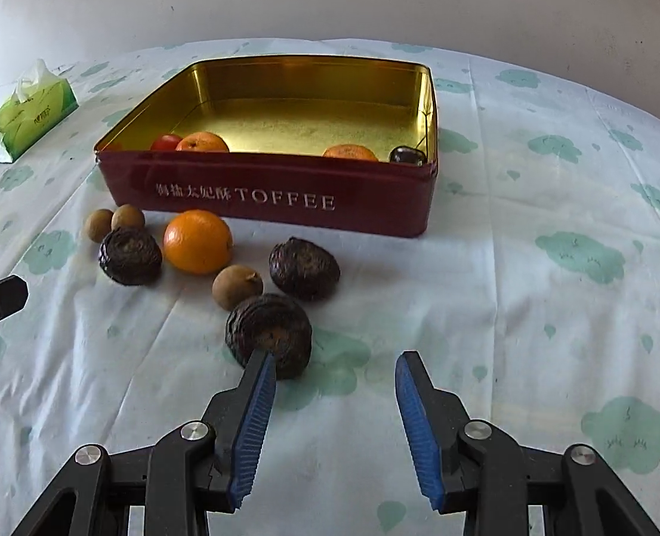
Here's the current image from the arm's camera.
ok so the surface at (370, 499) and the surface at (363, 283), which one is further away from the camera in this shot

surface at (363, 283)

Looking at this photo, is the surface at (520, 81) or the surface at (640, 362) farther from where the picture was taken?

surface at (520, 81)

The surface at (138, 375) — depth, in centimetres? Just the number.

16.3

